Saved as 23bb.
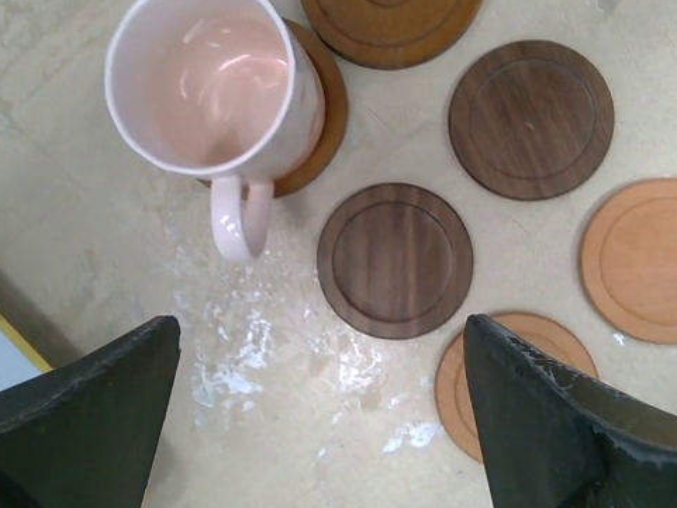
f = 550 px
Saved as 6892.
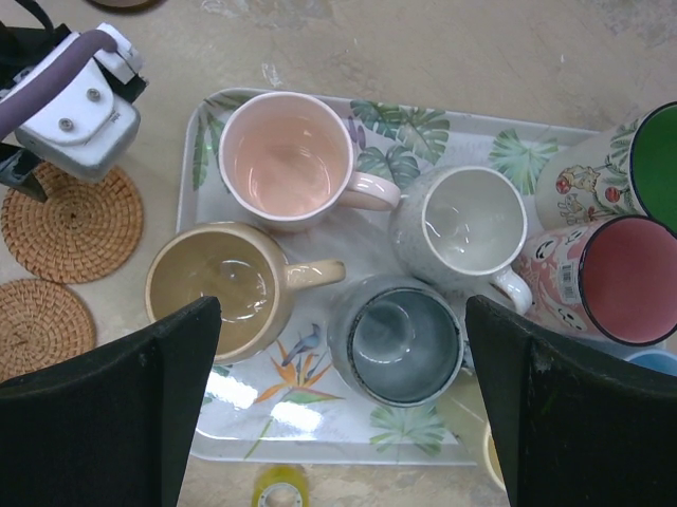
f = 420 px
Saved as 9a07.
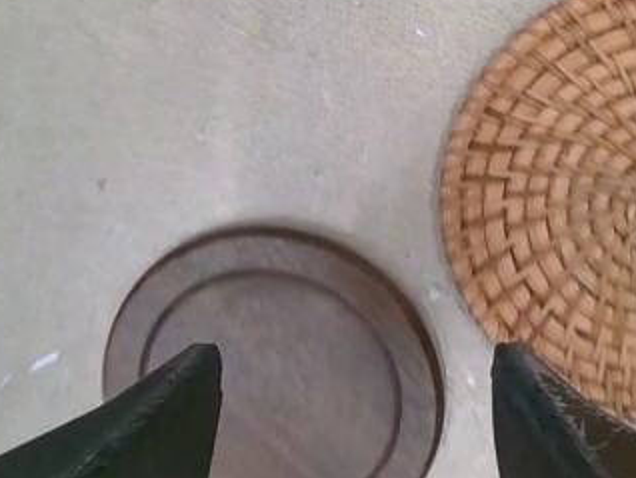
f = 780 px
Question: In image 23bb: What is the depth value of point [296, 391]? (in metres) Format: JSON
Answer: {"result_m": 0.332}

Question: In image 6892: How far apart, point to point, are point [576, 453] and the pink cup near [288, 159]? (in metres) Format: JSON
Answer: {"result_m": 0.311}

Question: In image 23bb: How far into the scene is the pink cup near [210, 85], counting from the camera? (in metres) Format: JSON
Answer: {"result_m": 0.316}

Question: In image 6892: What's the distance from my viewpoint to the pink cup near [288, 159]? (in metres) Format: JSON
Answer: {"result_m": 0.350}

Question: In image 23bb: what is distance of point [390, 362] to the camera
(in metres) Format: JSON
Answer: {"result_m": 0.322}

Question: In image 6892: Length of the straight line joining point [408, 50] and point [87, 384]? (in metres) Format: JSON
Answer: {"result_m": 0.394}

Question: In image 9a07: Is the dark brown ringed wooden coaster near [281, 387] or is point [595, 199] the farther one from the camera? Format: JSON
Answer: {"result": "dark brown ringed wooden coaster near [281, 387]"}

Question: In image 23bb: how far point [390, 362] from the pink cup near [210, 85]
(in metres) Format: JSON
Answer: {"result_m": 0.192}

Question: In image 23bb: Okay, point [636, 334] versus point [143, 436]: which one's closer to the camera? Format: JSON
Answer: {"result": "point [143, 436]"}

